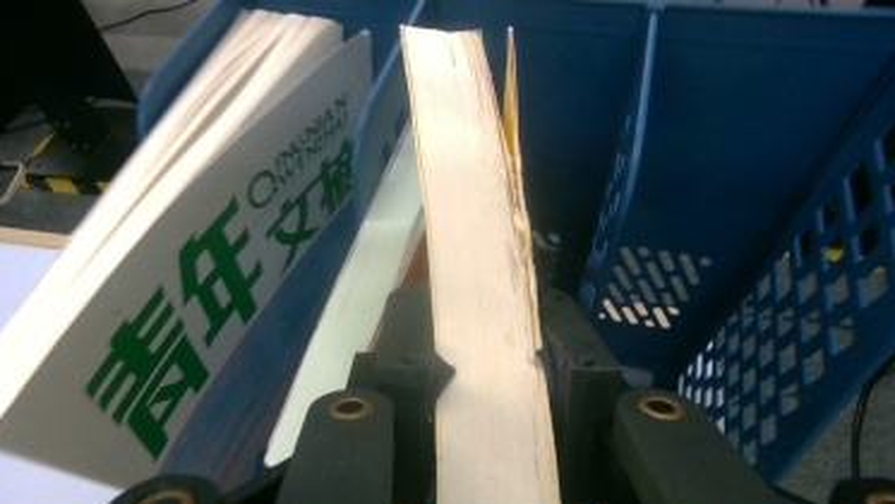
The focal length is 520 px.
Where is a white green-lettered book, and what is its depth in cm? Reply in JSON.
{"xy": [185, 258], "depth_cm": 17.9}
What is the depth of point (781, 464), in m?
0.199
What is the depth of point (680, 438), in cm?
6.4
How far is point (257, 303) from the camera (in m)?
0.225
